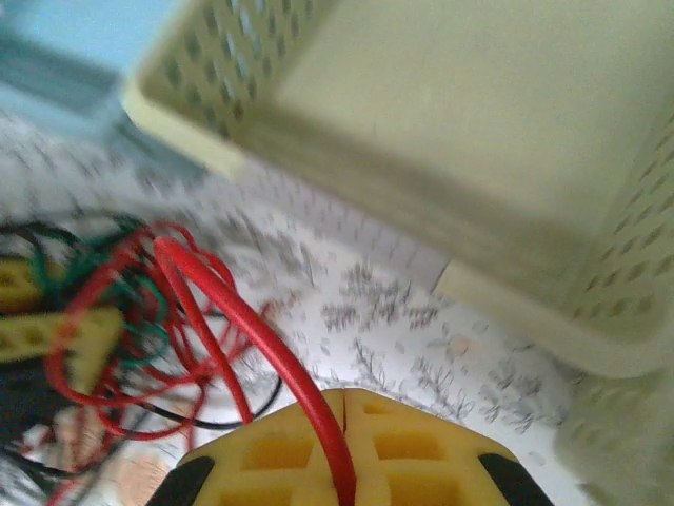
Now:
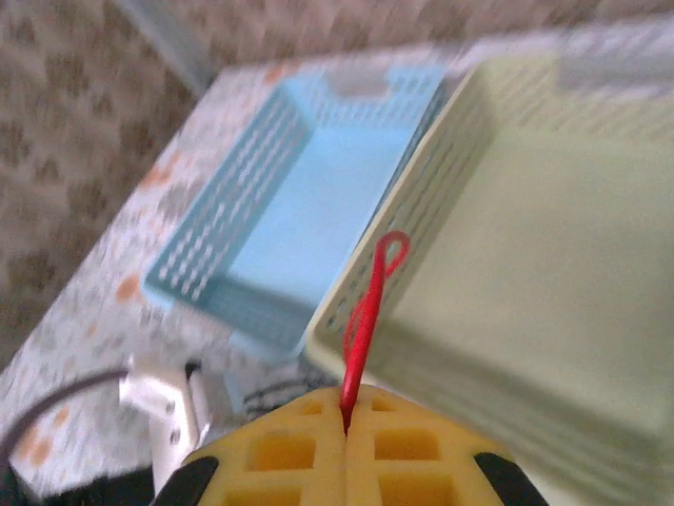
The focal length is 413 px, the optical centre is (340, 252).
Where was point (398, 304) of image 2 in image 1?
[286, 80]
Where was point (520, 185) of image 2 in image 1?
out of view
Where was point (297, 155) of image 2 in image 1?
out of view
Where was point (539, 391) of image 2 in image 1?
[467, 193]
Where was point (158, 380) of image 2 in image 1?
out of view
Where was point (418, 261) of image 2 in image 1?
[318, 24]
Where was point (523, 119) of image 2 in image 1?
out of view
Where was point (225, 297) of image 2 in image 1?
[20, 75]
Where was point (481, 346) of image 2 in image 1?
[398, 138]
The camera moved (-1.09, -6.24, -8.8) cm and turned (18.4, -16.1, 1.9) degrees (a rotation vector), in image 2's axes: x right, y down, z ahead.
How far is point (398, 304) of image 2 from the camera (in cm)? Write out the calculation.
Same point in image 1: (286, 80)
Lens distortion: small
With the camera's turn undone = (286, 80) rotated by (-18.4, 16.1, -1.9) degrees = (400, 222)
Disparity in y = 222 − 304 = -82 px
Pixels from centre = 222 − 252 = -30 px
Depth = (focal length × move down − pixels from centre × move ahead) / disparity = (413 × (-6.24) − (-30) × (-8.8)) / (-82) = (-2577.12 − 264) / (-82) = -2841.12 / (-82) = 34.6 cm
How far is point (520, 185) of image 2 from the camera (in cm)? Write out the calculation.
Same point in image 1: out of view, so can't triangulate
Depth by eye ≈ 36.3 cm
